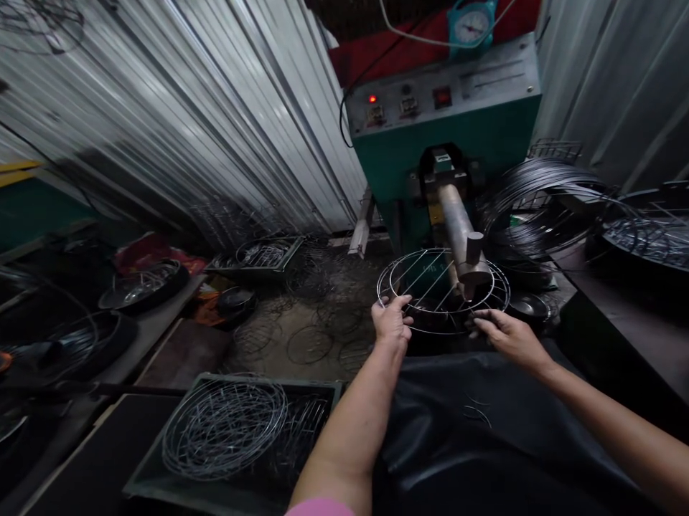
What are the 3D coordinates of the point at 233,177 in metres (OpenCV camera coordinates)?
(-0.594, -0.582, 1.361)

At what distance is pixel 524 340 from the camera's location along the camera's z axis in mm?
266

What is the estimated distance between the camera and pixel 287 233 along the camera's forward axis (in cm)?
160.3

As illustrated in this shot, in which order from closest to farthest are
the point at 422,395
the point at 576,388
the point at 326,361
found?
the point at 576,388 < the point at 422,395 < the point at 326,361

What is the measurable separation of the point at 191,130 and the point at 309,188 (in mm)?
587

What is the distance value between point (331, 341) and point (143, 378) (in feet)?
2.510

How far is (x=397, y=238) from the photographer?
67.2 centimetres

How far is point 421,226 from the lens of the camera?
65.4 centimetres

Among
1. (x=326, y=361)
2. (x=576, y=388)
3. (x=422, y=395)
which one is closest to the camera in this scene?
(x=576, y=388)

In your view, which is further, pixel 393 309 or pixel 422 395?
pixel 422 395

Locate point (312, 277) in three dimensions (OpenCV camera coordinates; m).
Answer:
(-0.188, 0.162, 1.442)

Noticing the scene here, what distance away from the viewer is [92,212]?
4.618 ft

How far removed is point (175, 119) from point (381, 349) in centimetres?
151.3

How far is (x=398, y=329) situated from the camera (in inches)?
13.70

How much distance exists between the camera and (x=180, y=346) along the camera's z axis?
117.5 centimetres

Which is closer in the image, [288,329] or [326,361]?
[326,361]

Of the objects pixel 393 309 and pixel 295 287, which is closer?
pixel 393 309

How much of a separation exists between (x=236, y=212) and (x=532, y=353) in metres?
1.556

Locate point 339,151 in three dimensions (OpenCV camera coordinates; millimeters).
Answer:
(-18, -667, 1110)

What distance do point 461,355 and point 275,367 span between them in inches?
40.38

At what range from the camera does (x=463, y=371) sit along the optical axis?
0.441 metres

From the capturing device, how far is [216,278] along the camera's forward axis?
1.780m

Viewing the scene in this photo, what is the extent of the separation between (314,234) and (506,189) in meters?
1.232
